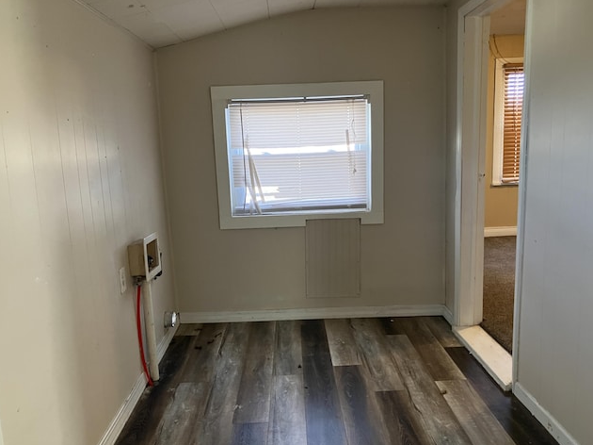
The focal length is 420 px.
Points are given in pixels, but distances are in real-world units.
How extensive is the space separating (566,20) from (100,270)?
2.35 m

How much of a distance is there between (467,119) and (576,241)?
1322mm

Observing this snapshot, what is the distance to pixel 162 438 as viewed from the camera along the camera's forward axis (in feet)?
6.81

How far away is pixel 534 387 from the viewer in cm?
214

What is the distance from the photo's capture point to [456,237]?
3068 millimetres

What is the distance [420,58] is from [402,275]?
1.67 m

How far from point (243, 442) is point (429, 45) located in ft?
9.50

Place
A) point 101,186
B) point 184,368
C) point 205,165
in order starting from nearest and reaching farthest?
point 101,186 → point 184,368 → point 205,165

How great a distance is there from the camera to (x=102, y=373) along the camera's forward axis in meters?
1.99

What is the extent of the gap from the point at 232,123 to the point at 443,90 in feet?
5.28

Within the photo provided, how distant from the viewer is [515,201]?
562 centimetres

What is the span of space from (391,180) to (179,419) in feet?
7.19

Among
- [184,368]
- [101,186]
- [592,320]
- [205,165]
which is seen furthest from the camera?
[205,165]

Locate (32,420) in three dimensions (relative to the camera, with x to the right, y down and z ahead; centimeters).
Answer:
(-89, 67, 142)

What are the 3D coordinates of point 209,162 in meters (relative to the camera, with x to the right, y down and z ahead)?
(-0.67, -0.46, 3.25)

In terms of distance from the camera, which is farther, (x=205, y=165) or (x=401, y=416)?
(x=205, y=165)

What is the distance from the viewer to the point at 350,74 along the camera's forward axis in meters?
3.18

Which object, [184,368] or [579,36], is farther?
[184,368]

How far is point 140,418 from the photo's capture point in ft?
7.36

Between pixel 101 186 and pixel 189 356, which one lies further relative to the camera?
pixel 189 356

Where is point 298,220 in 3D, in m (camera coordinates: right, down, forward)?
(0.02, -0.02, 3.33)

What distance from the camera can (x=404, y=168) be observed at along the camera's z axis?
10.8ft

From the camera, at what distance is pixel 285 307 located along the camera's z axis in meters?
3.45
